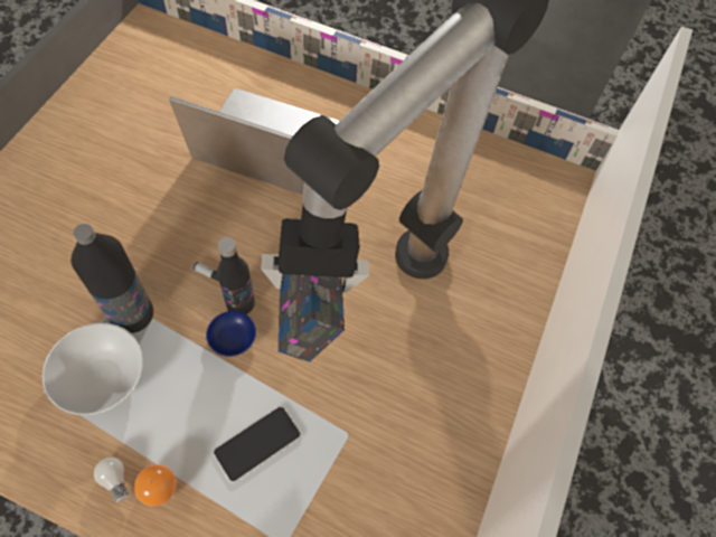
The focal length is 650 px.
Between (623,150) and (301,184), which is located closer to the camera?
(623,150)

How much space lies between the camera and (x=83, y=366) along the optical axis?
4.093 feet

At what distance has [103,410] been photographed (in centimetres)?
117.9

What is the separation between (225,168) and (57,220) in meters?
0.378

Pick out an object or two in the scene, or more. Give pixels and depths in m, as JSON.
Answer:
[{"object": "phone", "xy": [256, 444], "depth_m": 1.191}, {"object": "bulb", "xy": [112, 478], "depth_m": 1.117}, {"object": "laptop", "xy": [243, 137], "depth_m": 1.338}, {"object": "bowl", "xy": [231, 333], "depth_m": 1.298}]

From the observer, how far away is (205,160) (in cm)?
149.3

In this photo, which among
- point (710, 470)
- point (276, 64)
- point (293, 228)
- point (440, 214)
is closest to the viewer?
point (293, 228)

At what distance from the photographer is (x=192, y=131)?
139.2cm

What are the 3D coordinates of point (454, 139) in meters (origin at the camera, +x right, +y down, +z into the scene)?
(0.155, -0.207, 1.042)

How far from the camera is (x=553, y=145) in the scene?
1545 mm

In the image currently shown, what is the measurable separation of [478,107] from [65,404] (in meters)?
0.885

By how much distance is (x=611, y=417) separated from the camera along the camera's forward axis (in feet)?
7.209

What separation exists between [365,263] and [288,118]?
0.667 metres

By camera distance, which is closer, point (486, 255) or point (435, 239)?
point (435, 239)

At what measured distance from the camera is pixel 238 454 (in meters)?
1.180

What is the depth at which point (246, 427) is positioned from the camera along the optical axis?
47.42 inches

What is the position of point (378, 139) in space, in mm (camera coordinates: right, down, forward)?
(27, -167, 840)

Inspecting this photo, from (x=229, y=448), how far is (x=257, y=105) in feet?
2.701
